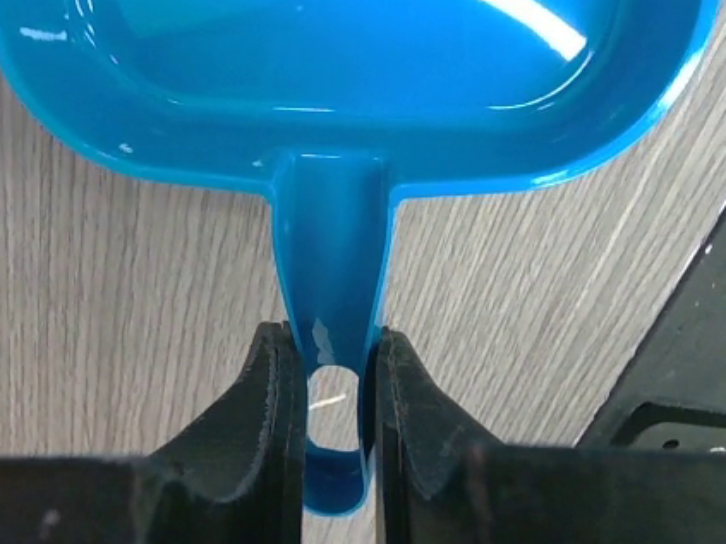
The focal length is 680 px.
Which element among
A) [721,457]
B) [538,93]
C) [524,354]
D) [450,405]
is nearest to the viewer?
[721,457]

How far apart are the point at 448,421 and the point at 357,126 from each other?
0.059 m

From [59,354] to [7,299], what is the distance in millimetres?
22

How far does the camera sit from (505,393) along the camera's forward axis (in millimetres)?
225

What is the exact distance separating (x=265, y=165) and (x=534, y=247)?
0.104 metres

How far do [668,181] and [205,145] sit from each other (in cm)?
13.1

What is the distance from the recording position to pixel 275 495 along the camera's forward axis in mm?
65

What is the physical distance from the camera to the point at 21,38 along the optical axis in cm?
10.7

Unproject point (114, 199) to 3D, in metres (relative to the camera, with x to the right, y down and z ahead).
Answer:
(-0.062, -0.018, 0.167)

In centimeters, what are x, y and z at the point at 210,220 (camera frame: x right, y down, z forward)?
(-4.0, -1.3, 17.4)

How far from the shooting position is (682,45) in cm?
10.2

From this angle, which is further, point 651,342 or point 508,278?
point 651,342

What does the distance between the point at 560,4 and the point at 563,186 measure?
70 mm

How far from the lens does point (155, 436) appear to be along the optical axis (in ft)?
0.706

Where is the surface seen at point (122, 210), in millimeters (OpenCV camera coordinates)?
(-61, -16, 169)

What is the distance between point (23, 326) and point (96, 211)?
44mm

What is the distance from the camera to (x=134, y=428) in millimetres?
212

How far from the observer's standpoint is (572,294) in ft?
0.670

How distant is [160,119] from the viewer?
12.4cm

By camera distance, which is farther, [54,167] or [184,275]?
[184,275]

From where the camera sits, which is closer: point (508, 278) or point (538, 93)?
point (538, 93)

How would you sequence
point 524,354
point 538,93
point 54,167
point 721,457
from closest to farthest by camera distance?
point 721,457 < point 538,93 < point 54,167 < point 524,354

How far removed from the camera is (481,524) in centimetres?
3.8
